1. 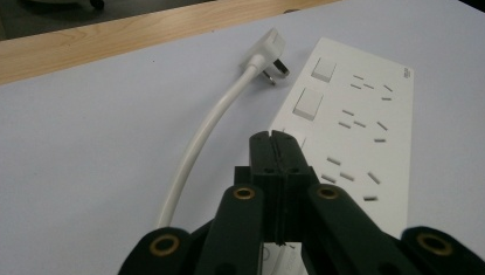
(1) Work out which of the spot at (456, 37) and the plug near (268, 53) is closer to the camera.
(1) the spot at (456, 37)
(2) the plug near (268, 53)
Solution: 2
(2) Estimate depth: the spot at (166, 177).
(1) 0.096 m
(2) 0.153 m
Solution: 2
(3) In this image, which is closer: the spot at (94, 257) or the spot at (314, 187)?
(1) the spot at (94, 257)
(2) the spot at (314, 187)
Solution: 2
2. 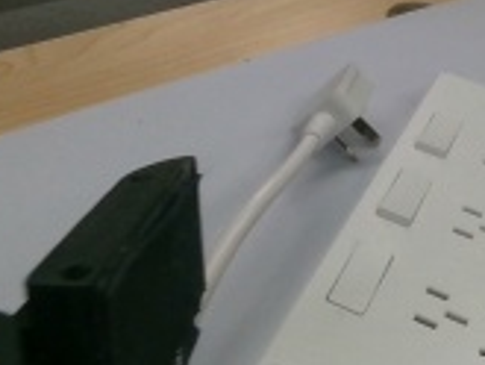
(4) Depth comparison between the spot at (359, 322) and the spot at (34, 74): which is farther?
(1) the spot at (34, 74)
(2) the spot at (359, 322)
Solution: 1
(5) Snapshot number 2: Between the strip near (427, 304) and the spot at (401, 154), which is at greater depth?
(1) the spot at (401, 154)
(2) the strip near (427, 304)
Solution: 1
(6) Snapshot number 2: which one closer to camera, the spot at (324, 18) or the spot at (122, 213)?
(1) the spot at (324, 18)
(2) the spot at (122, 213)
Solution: 2
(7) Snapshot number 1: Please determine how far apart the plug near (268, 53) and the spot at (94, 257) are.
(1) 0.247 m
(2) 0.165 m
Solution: 2
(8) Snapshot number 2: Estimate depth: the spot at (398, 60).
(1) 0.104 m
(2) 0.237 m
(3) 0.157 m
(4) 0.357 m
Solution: 4
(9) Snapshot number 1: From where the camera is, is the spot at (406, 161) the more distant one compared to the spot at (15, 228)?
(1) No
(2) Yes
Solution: 2
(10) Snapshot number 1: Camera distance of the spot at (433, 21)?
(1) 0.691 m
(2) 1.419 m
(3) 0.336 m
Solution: 3
